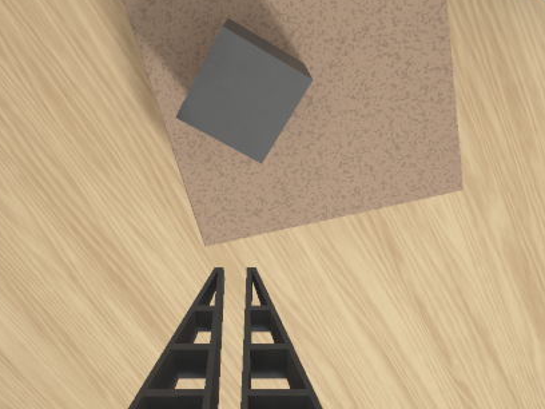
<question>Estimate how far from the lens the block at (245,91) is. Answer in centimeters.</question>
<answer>16.6</answer>
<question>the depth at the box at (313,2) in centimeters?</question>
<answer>18.6</answer>
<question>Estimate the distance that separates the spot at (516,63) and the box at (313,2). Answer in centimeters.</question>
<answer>13.4</answer>
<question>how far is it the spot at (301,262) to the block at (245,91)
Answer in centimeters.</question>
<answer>16.2</answer>
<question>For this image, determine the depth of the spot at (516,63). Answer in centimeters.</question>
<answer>26.0</answer>
